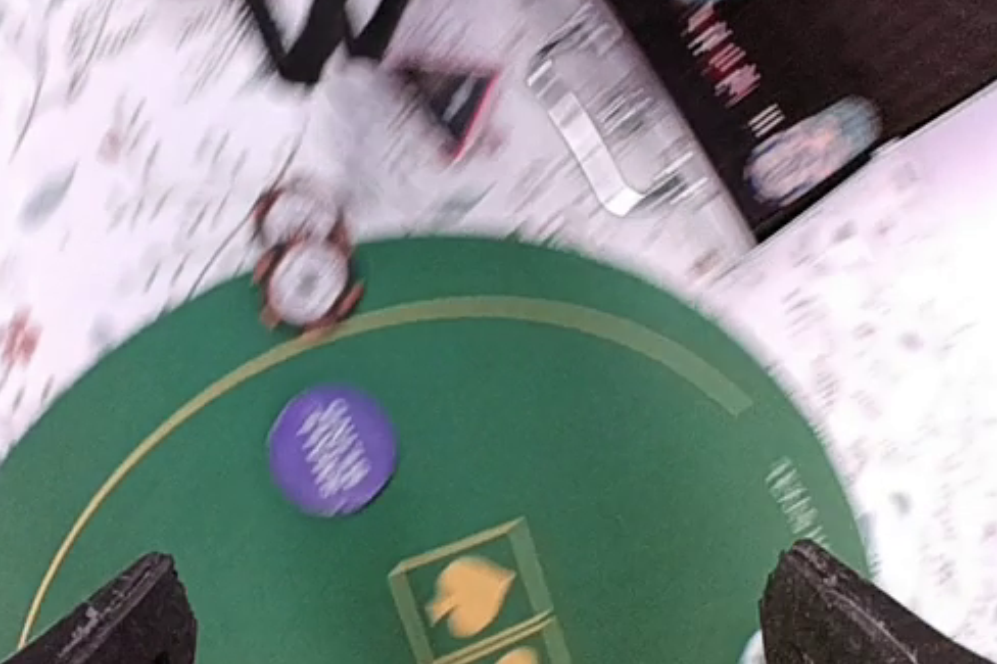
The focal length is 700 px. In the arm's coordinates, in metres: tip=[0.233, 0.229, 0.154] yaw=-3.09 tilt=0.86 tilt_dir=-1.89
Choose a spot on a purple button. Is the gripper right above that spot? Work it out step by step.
Purple button: at (331, 442)
Going straight down, the gripper lands at: (306, 527)
Error right in the image: about 0.009 m
Error up in the image: about 0.032 m
Image right, in the arm's axes = (cos(yaw), sin(yaw)) = (cos(-3.09), sin(-3.09)) = (-0.999, -0.052)
Image up, in the arm's axes = (-sin(yaw), cos(yaw)) = (0.052, -0.999)
Move = error right * image right + error up * image up = 0.009 * (-0.999, -0.052) + 0.032 * (0.052, -0.999) = (-0.007, -0.032) m
New position = tip + move = (0.233, 0.229) + (-0.007, -0.032) = (0.226, 0.197) m
Distance to move = sqrt((-0.007)^2 + (-0.032)^2) = 0.033 m
Lined up (within 0.02 m)? 0.033 >= 0.02, so no
